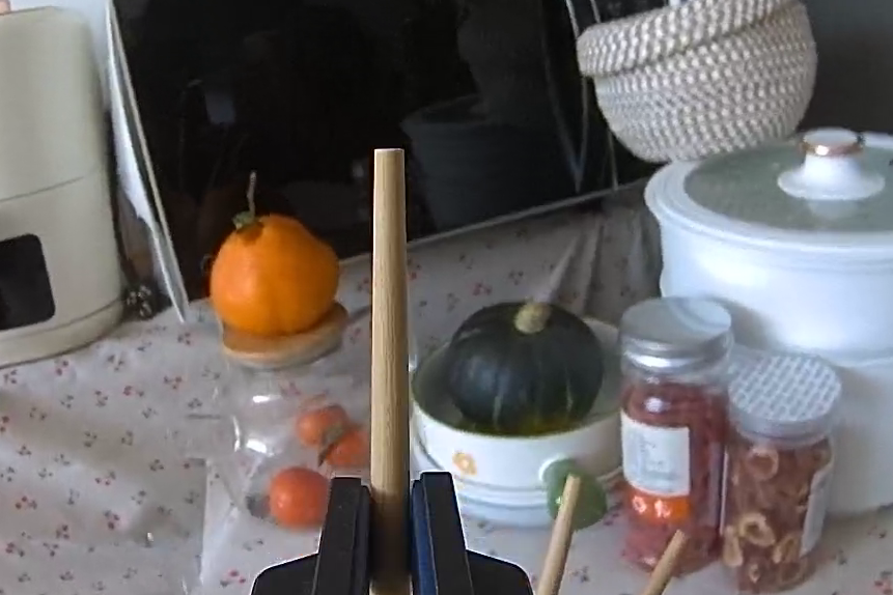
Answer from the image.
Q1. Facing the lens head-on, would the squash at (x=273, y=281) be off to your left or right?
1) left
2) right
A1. 2

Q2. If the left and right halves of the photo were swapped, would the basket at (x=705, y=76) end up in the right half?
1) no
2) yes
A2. 1

